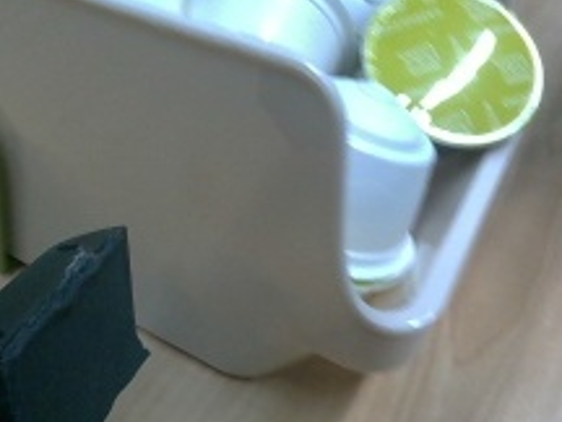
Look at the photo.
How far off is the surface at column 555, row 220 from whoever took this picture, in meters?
0.222 meters
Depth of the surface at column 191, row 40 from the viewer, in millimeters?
91 millimeters
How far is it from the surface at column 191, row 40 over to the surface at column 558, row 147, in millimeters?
218 millimeters
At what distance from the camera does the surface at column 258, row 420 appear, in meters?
0.161 meters
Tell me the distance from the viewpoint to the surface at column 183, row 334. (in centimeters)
16.6 centimeters
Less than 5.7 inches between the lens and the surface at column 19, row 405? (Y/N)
Y
